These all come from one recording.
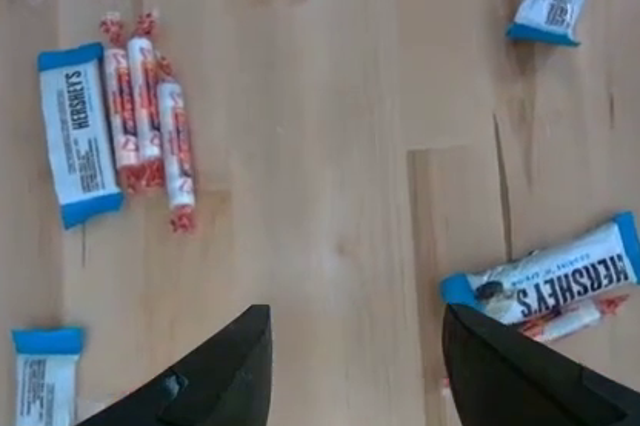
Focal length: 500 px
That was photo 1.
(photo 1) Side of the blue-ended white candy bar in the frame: left.
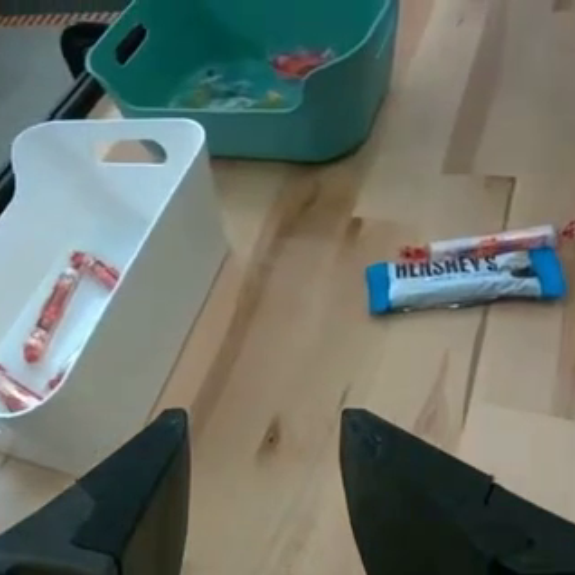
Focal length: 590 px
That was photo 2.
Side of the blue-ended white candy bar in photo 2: right.
